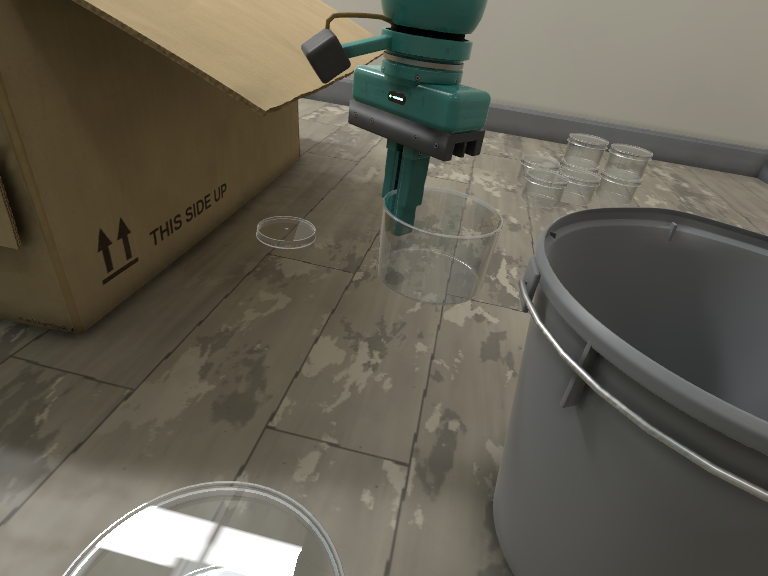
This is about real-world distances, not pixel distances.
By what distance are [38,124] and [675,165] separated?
1.93m

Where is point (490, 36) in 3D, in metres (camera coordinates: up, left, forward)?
(0.899, -0.381, 1.678)

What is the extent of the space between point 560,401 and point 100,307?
55.5cm

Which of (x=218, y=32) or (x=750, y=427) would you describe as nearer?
(x=750, y=427)

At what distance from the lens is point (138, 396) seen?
498 mm

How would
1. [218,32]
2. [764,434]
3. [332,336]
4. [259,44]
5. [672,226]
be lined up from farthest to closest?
1. [332,336]
2. [259,44]
3. [218,32]
4. [672,226]
5. [764,434]

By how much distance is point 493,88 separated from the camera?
1761 millimetres

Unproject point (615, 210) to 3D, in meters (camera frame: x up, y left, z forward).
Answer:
(0.066, -0.198, 0.401)

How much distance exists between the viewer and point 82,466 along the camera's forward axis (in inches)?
16.64

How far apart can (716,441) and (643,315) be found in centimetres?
25.5

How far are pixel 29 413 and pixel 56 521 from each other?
5.34 inches

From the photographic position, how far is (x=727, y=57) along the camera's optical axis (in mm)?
1579

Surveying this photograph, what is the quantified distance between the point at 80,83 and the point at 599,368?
1.793ft

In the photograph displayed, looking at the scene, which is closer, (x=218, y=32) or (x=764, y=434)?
(x=764, y=434)

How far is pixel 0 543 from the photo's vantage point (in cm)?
36.0

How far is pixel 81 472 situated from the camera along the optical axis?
418mm

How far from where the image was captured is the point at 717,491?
22.1 centimetres

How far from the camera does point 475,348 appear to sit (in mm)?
644

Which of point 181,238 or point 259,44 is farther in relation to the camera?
point 181,238

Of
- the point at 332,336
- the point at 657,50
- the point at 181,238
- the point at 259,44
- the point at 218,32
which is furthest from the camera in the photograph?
the point at 657,50

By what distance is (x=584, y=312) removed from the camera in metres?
0.25

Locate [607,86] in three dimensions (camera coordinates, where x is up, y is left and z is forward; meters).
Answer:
(0.724, -0.803, 1.687)

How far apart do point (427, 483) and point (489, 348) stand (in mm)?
244
